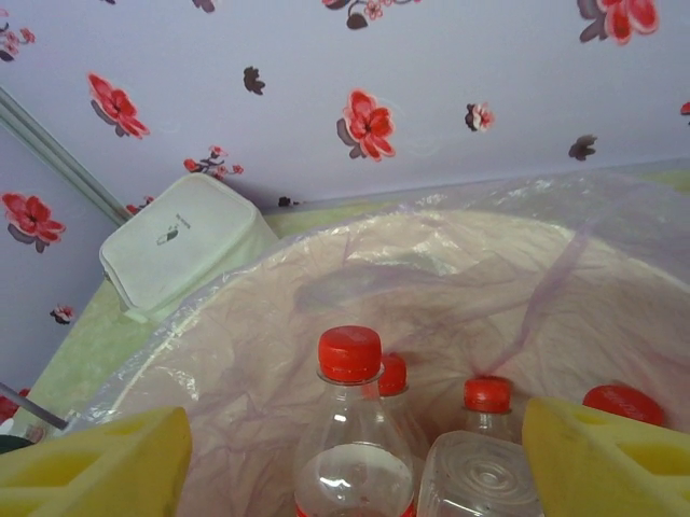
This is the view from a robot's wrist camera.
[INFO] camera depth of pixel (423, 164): 64.1 centimetres
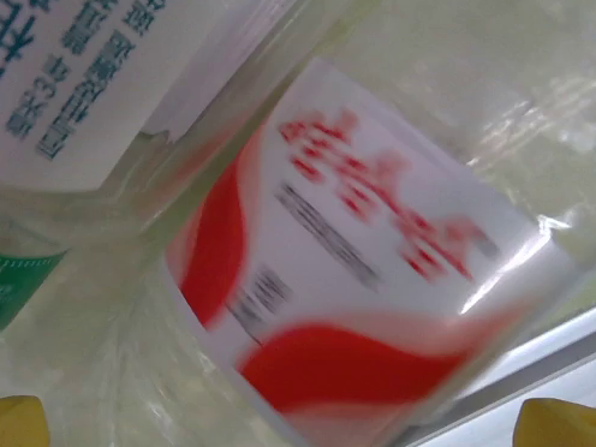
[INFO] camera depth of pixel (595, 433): 7.5 centimetres
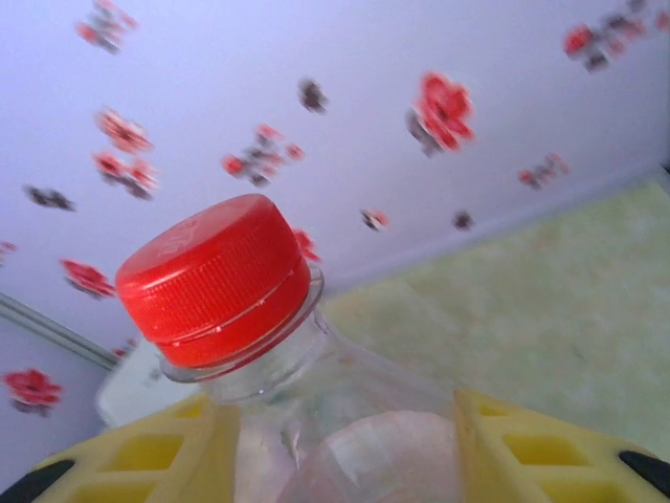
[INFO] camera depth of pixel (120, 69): 51.7 centimetres
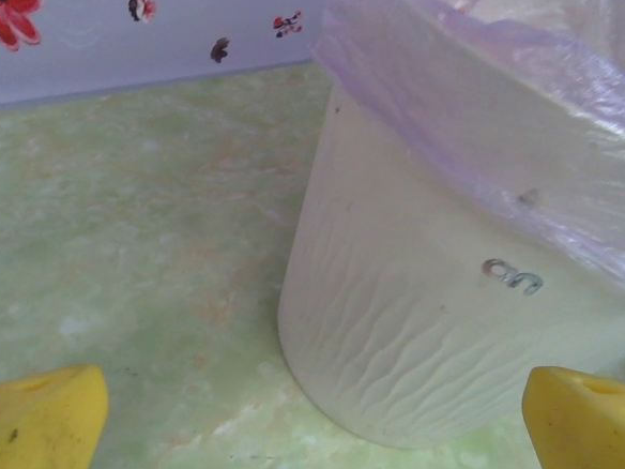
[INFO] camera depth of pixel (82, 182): 44.2 centimetres
